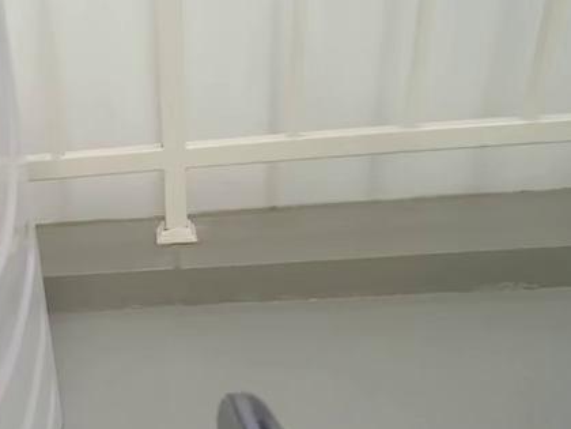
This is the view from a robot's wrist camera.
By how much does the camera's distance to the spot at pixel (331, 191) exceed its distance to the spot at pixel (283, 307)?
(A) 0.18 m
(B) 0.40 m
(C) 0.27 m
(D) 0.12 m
C
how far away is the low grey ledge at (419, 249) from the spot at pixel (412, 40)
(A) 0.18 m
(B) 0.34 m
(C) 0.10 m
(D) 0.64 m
B
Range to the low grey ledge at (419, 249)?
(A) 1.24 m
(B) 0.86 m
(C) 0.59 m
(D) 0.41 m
A
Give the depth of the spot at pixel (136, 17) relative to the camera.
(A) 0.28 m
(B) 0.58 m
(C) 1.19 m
C
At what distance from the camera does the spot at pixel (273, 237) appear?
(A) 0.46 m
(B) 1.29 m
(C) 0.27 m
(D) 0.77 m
B
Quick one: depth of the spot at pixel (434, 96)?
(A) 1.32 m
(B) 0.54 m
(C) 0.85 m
A
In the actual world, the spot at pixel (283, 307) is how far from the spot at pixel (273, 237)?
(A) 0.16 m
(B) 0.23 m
A
